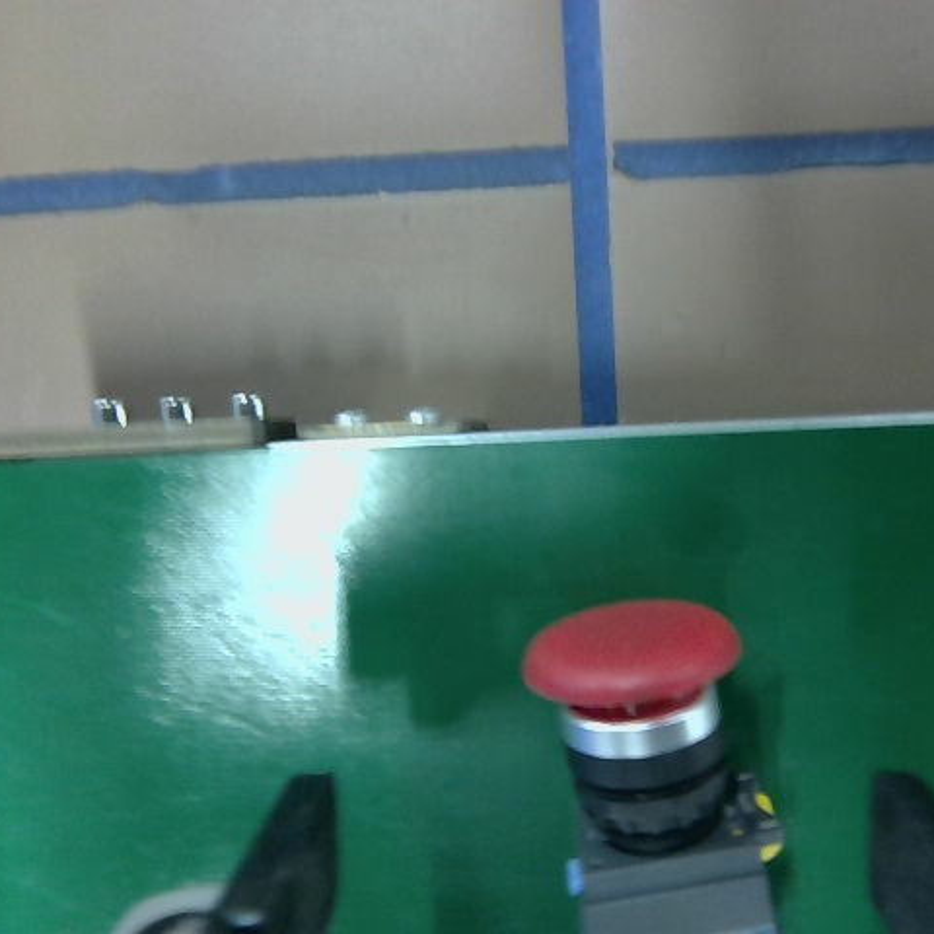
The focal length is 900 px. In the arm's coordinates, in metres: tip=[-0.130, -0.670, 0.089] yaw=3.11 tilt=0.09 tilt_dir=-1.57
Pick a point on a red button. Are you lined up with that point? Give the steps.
Red button: pixel (643, 652)
Going straight down, the gripper lands at: (610, 782)
Gap right in the picture ≈ 0.006 m
Gap up in the picture ≈ 0.023 m
Picture right, in the arm's axes = (cos(yaw), sin(yaw)) = (cos(3.11), sin(3.11)) = (-1.000, 0.032)
Picture up, in the arm's axes = (-sin(yaw), cos(yaw)) = (-0.032, -1.000)
Move = gap right × picture right + gap up × picture up = 0.006 × (-1.000, 0.032) + 0.023 × (-0.032, -1.000) = (-0.007, -0.023) m
Target = tip + move = (-0.130, -0.670) + (-0.007, -0.023) = (-0.137, -0.693) m
Length of the move = √((-0.007)² + (-0.023)²) = 0.024 m
Lined up (within 0.02 m)? 0.024 ≥ 0.02, so no
